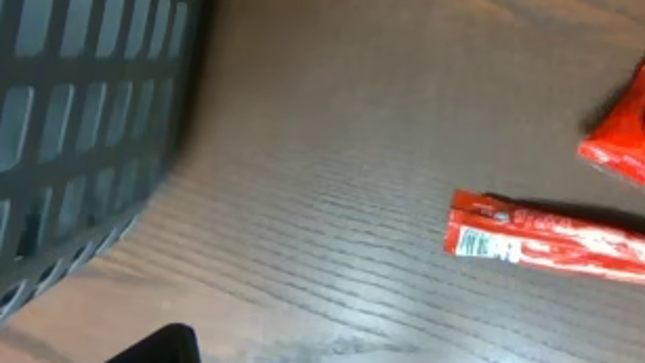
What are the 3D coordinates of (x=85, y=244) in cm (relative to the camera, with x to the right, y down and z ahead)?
(-9.3, 2.4, 30.0)

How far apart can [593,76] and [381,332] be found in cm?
17.8

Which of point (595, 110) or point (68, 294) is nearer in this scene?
point (595, 110)

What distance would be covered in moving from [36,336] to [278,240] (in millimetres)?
152

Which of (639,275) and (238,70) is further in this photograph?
(238,70)

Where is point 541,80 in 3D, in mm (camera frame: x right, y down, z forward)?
(113, -52, 337)

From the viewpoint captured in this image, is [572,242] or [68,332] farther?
[68,332]

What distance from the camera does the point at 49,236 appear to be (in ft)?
0.873

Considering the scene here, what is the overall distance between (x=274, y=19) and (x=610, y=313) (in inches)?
9.31

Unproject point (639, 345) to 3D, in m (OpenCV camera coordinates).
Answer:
(0.167, 0.088, 0.344)

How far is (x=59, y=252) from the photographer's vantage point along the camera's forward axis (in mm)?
278

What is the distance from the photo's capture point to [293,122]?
0.374 metres

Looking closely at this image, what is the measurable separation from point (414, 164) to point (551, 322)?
0.111 m

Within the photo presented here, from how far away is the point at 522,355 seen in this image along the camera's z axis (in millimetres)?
361

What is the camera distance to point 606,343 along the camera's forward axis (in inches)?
13.71

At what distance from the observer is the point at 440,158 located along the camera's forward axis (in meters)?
0.356

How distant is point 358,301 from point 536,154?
125 mm

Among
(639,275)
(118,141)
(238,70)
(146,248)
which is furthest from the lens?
(146,248)

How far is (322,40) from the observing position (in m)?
0.363

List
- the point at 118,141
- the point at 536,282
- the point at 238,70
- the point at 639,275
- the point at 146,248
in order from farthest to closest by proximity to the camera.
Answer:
the point at 146,248
the point at 238,70
the point at 536,282
the point at 639,275
the point at 118,141

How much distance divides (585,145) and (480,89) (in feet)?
0.203

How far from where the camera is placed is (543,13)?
332 millimetres

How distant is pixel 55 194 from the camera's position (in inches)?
10.20
